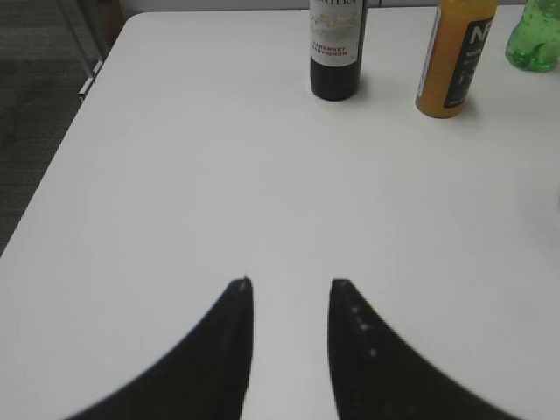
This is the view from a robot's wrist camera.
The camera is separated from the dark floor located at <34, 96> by 182 cm.
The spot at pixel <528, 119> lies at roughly 48 cm from the camera.
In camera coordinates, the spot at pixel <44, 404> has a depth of 33 cm.
